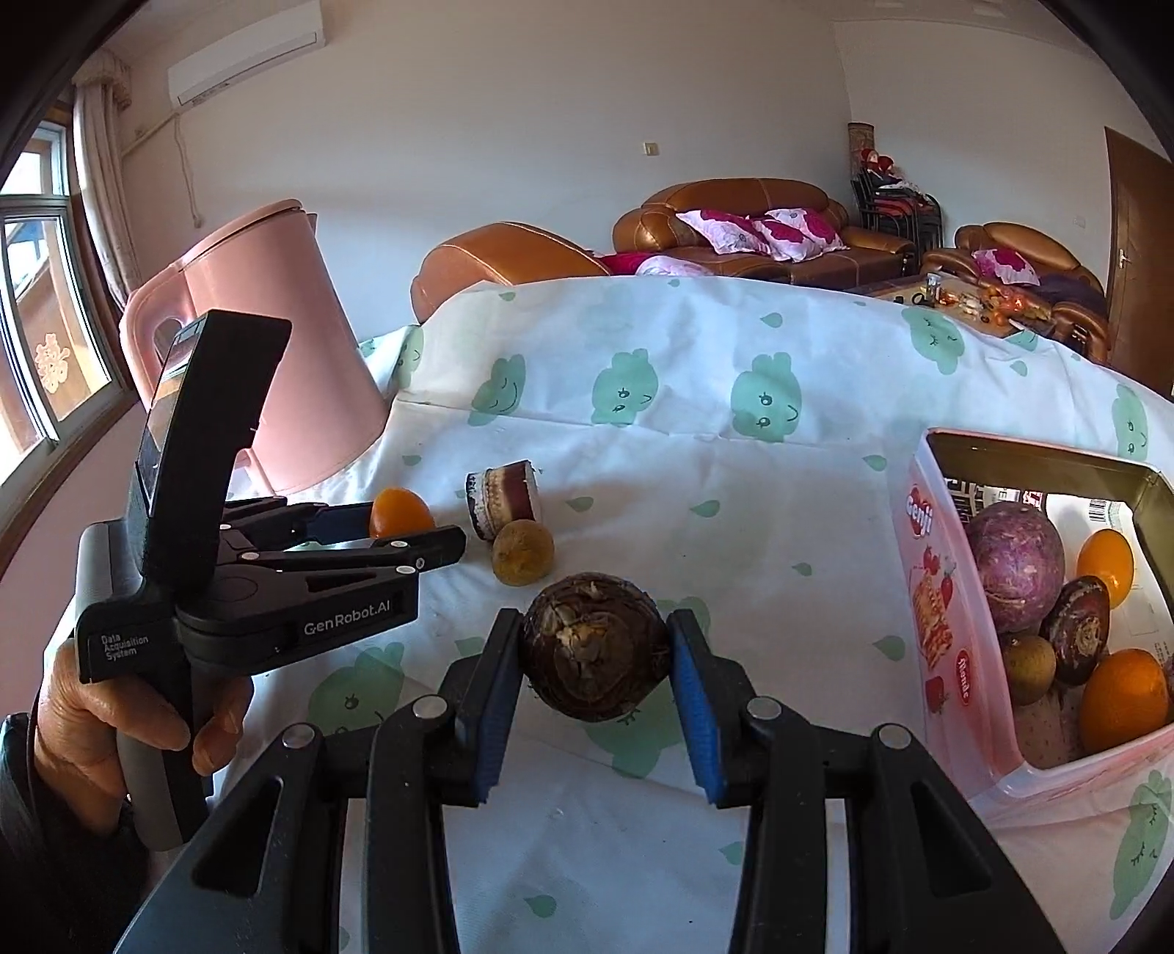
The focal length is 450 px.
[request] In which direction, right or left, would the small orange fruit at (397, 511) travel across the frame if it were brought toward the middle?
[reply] right
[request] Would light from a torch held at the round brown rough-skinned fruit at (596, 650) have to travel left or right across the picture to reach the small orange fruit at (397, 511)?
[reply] left
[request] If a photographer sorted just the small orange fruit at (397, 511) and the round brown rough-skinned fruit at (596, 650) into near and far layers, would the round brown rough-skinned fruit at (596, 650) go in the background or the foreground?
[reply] the foreground
